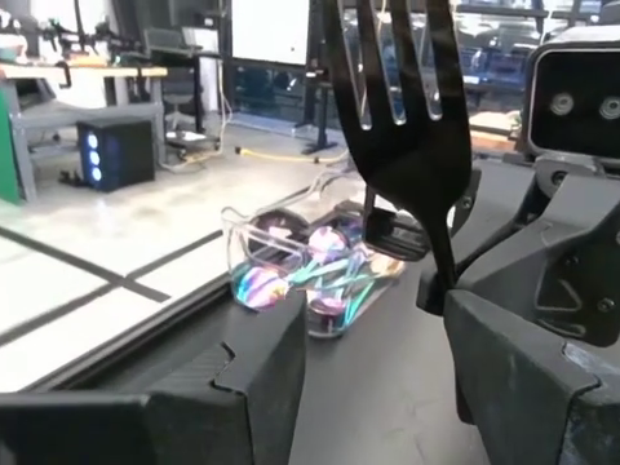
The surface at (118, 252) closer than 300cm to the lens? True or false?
true
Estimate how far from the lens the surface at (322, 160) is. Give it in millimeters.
Roughly 4062mm.
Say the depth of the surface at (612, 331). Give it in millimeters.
Its depth is about 137mm.
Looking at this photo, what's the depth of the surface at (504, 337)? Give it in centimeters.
Somewhere near 7.4cm.
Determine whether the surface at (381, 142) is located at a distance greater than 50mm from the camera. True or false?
true
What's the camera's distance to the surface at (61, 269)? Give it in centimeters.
The surface at (61, 269) sits about 211.7cm away.
